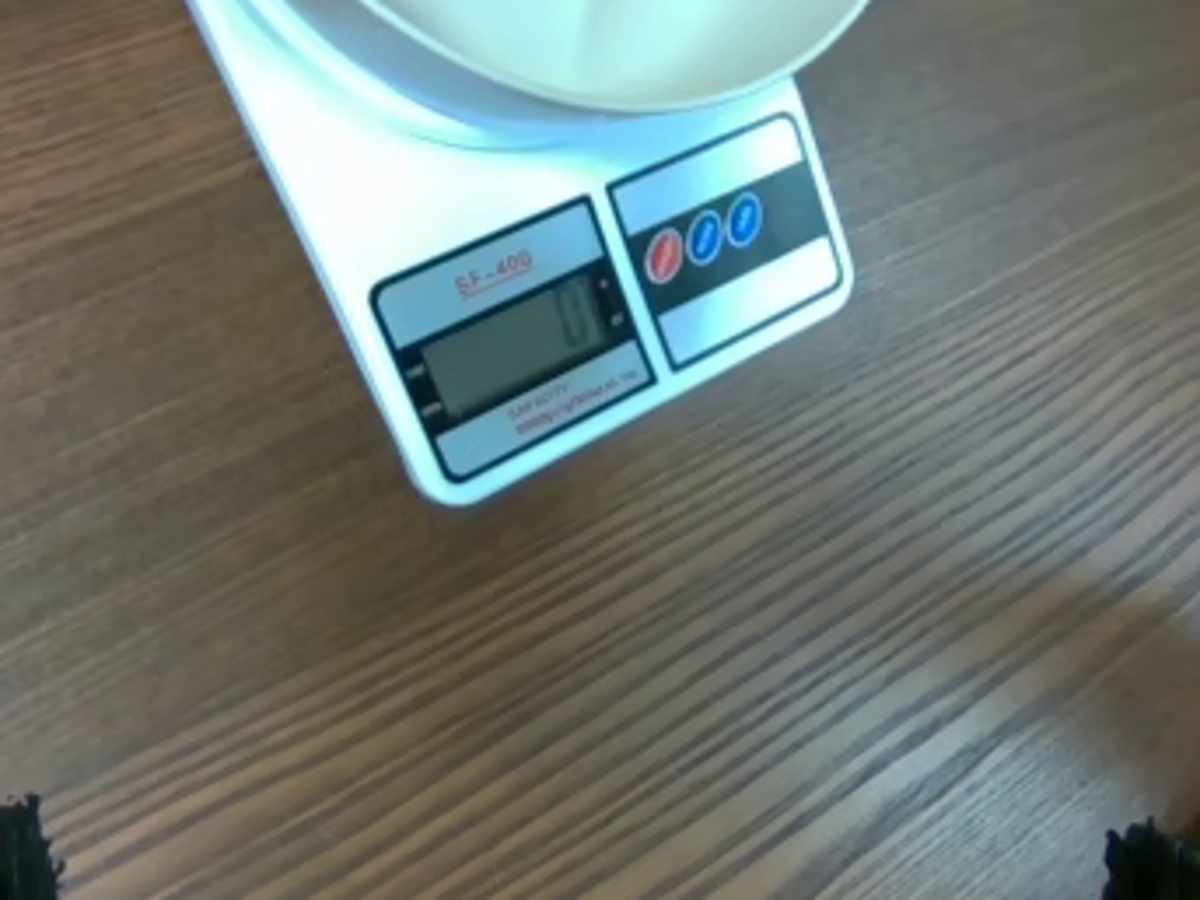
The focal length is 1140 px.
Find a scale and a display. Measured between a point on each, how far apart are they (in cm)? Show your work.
Scale: pixel (572, 264), depth ≈ 30.4 cm
Display: pixel (540, 334), depth ≈ 30.2 cm
Difference across the image ≈ 2.1 cm
Depth difference = 30.4 − 30.2 = 0.2 cm
Distance = √(difference across the image² + depth difference²) = √(2.1² + 0.2²) = 2.1 cm
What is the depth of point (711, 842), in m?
0.343
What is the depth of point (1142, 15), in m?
0.423
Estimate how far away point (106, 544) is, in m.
0.274
